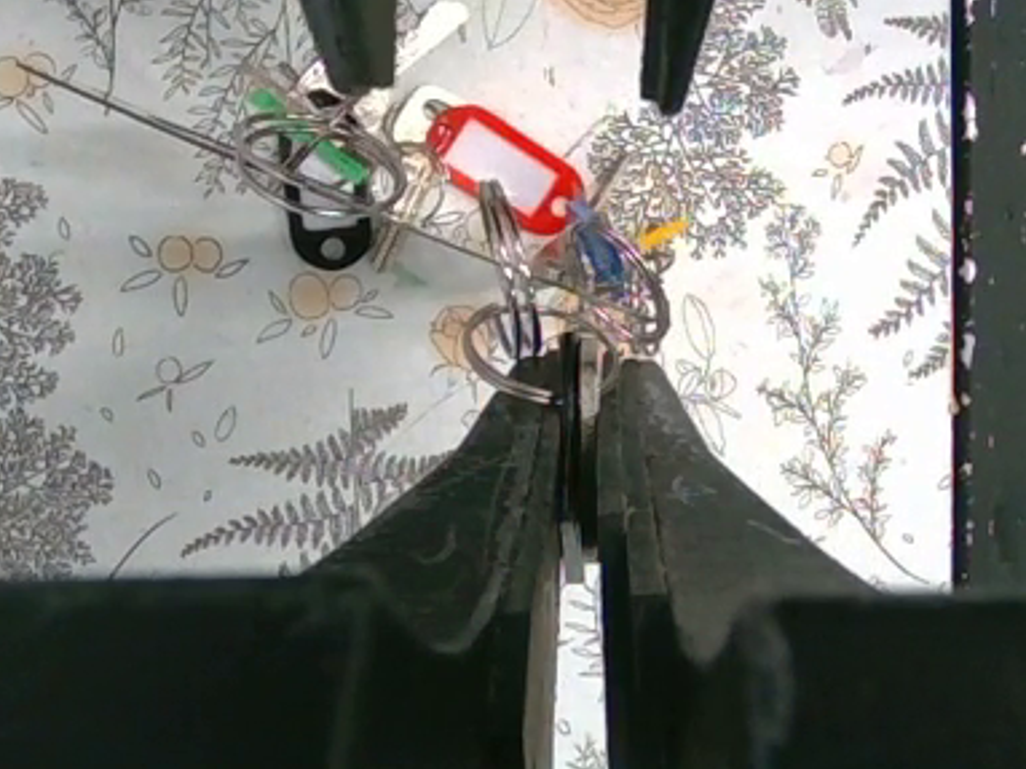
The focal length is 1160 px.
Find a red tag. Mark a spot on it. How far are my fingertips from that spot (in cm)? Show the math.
Where the fingertips would meet: pixel (596, 385), depth ≈ 14.9 cm
Red tag: pixel (486, 148), depth ≈ 32.4 cm
Ahead = object depth - fingertip depth = 32.4 - 14.9 = 17.5 cm
Right of the fingertips ≈ -3.4 cm
Down from the fingertips ≈ -4.4 cm
Distance = sqrt(ahead^2 + right^2 + down^2) = sqrt(17.5^2 + (-3.4)^2 + (-4.4)^2) = 18.4 cm
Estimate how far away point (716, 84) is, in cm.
34.1
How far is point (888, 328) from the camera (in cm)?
36.0
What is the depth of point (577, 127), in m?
0.332
